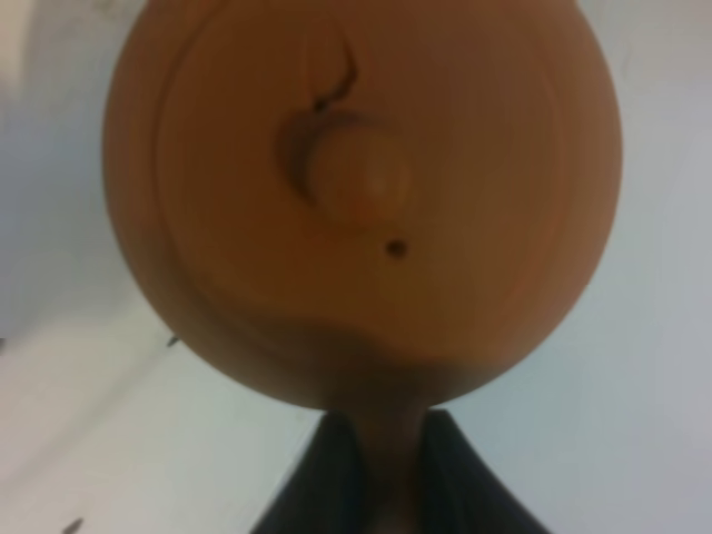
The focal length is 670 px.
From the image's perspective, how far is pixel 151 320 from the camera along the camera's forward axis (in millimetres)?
239

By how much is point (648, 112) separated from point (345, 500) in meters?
0.310

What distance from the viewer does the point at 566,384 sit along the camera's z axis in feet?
1.359

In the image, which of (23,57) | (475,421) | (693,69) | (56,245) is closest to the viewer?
(23,57)

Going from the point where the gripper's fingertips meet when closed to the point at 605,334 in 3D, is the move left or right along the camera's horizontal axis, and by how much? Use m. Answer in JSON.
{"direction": "right", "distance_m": 0.146}

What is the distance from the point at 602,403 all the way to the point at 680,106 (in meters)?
0.183

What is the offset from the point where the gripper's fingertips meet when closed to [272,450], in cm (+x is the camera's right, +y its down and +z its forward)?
(-5.5, 7.9, 29.2)

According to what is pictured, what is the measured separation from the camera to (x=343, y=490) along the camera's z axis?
91 millimetres

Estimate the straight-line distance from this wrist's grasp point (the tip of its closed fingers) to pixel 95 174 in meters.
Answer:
0.113

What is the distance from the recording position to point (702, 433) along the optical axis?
1.403ft

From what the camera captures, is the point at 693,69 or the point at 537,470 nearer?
the point at 693,69

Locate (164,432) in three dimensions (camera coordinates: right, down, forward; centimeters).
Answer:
(-8.2, 6.9, 29.0)

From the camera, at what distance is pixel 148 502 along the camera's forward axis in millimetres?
314

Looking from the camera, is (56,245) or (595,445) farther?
(595,445)

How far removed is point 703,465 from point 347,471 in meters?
0.426

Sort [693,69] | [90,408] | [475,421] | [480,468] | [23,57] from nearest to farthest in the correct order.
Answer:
1. [480,468]
2. [23,57]
3. [90,408]
4. [693,69]
5. [475,421]

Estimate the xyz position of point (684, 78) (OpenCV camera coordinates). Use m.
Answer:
(0.167, -0.097, 0.341)

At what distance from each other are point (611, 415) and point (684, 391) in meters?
0.045

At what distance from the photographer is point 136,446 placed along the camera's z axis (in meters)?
0.278

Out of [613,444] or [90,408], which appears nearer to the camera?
[90,408]

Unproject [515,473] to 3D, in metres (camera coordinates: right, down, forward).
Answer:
(0.102, 0.128, 0.428)

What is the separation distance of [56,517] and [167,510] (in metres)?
0.085

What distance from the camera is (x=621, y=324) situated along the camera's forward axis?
0.401 m

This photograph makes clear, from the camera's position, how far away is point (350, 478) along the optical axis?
97mm

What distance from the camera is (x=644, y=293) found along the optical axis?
39.3 centimetres

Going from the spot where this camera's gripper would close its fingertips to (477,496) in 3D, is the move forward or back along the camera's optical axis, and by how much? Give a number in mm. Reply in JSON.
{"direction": "back", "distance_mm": 33}

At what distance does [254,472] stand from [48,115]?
0.961 ft
